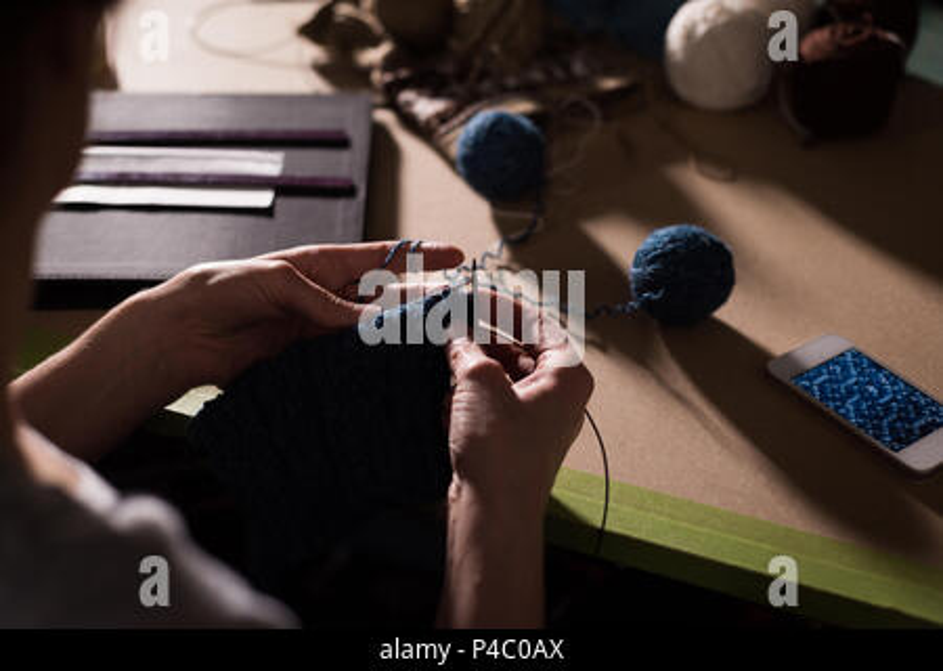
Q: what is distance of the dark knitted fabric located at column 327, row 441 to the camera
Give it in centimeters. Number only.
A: 74.1
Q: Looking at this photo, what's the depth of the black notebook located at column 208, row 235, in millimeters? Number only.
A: 857
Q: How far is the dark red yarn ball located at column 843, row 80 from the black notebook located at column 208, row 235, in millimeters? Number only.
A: 465
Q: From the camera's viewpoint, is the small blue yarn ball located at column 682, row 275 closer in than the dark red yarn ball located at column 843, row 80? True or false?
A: True
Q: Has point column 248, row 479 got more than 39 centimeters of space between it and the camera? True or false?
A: True
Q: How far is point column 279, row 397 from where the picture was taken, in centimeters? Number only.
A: 73.3
